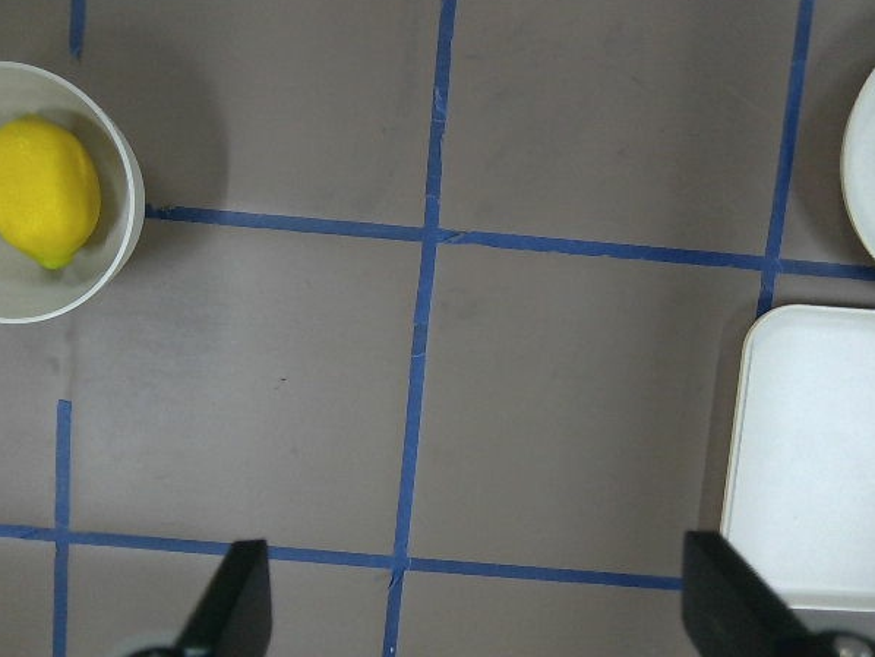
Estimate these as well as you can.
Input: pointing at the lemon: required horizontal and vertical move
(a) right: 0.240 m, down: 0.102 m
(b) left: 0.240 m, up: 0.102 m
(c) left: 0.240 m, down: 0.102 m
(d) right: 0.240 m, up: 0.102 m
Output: (b) left: 0.240 m, up: 0.102 m
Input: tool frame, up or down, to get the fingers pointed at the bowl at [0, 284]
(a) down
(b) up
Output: (b) up
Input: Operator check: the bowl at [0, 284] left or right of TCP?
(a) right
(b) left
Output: (b) left
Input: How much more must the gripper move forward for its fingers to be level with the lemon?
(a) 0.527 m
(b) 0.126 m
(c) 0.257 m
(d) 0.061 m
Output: (c) 0.257 m
